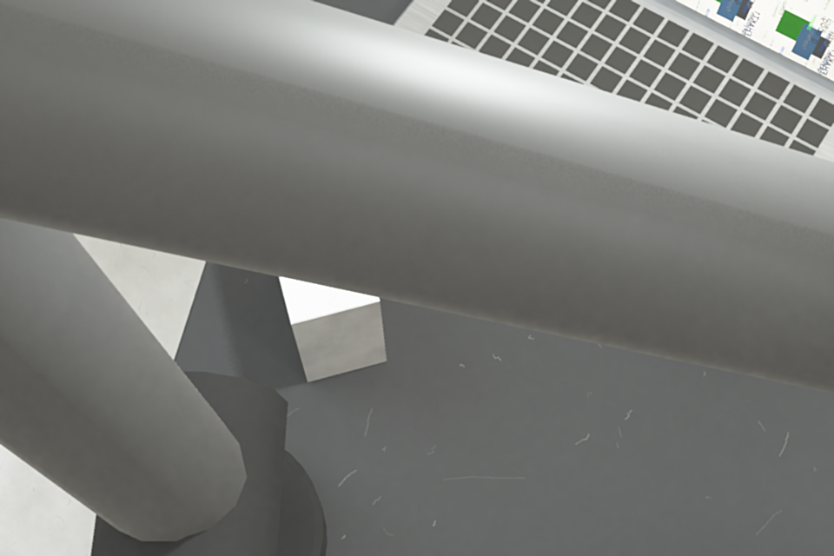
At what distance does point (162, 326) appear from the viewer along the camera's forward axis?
1653mm

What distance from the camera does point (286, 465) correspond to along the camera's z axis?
730 mm

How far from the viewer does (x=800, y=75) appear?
0.857 m

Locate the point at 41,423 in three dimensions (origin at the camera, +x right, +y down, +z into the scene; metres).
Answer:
(-0.127, 0.049, 0.435)

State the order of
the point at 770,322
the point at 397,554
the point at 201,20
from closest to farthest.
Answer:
the point at 201,20 < the point at 770,322 < the point at 397,554

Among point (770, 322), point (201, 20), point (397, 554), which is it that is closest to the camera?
point (201, 20)

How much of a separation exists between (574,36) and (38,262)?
56.3cm

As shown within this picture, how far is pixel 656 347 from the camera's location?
0.363 m

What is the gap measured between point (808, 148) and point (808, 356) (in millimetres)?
495

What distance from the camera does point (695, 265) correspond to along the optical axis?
0.338 meters

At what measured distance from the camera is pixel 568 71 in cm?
86.1

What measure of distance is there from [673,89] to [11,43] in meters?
0.646

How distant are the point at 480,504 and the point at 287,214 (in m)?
0.485

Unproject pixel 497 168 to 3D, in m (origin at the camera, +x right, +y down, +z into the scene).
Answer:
(0.020, -0.026, 0.311)

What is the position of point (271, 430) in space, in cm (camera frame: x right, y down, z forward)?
(-7.2, 7.6, 63.7)

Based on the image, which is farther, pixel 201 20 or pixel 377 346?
pixel 377 346

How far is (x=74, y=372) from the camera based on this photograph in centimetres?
42.2

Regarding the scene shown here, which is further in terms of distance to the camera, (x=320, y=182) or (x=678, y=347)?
(x=678, y=347)

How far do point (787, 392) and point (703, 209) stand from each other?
47.4cm

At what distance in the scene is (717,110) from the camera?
0.846 metres

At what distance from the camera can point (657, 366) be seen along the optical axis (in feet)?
2.582

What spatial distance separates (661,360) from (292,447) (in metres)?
0.232
